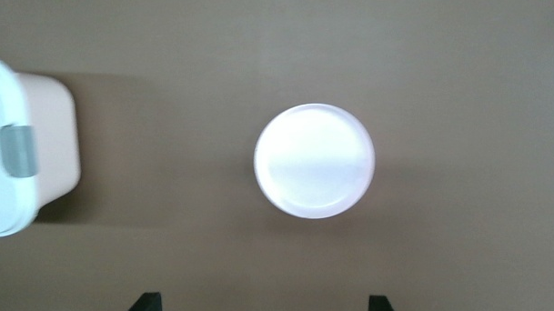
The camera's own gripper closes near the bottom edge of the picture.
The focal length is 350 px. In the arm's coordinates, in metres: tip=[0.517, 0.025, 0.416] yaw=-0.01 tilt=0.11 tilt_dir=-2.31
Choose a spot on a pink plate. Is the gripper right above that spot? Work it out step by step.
Pink plate: pixel (313, 162)
Going straight down, the gripper lands at: (300, 161)
Offset right in the image ~ 0.021 m
Offset up in the image ~ -0.001 m
Image right, in the arm's axes = (cos(yaw), sin(yaw)) = (cos(-0.01), sin(-0.01)) = (1.000, -0.010)
Image up, in the arm's axes = (-sin(yaw), cos(yaw)) = (0.010, 1.000)
Move = offset right * image right + offset up * image up = 0.021 * (1.000, -0.010) + (-0.001) * (0.010, 1.000) = (0.021, -0.001) m
Target = tip + move = (0.517, 0.025) + (0.021, -0.001) = (0.538, 0.024) m
Length of the move = sqrt(0.021**2 + (-0.001)**2) = 0.021 m
Lined up (within 0.02 m)? 0.021 >= 0.02, so no
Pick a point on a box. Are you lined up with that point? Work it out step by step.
Box: pixel (25, 165)
Going straight down, the gripper lands at: (300, 161)
Offset right in the image ~ -0.342 m
Offset up in the image ~ 0.020 m
Image right, in the arm's axes = (cos(yaw), sin(yaw)) = (cos(-0.01), sin(-0.01)) = (1.000, -0.010)
Image up, in the arm's axes = (-sin(yaw), cos(yaw)) = (0.010, 1.000)
Move = offset right * image right + offset up * image up = -0.342 * (1.000, -0.010) + 0.020 * (0.010, 1.000) = (-0.342, 0.023) m
Target = tip + move = (0.517, 0.025) + (-0.342, 0.023) = (0.175, 0.048) m
Length of the move = sqrt((-0.342)**2 + 0.023**2) = 0.343 m
Lined up (within 0.02 m)? 0.343 >= 0.02, so no
